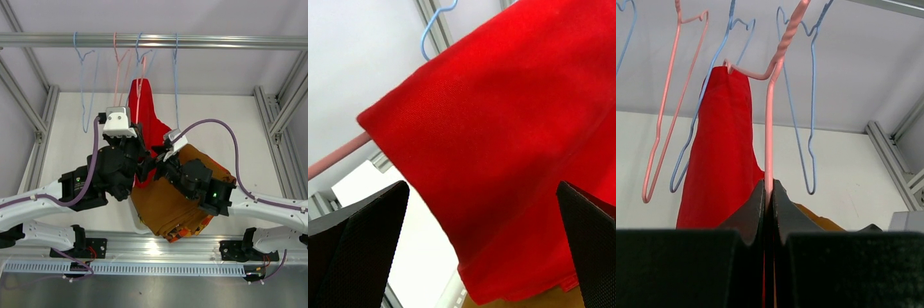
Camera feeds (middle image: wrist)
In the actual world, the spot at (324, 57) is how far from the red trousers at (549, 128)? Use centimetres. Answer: 54.0 centimetres
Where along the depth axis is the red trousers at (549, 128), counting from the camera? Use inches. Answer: 5.8 inches
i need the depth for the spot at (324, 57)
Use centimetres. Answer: 54.2 centimetres
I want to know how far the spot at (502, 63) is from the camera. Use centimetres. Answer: 12.8 centimetres
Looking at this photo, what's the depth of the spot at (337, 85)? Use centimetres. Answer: 58.1 centimetres
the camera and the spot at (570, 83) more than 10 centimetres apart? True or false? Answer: True
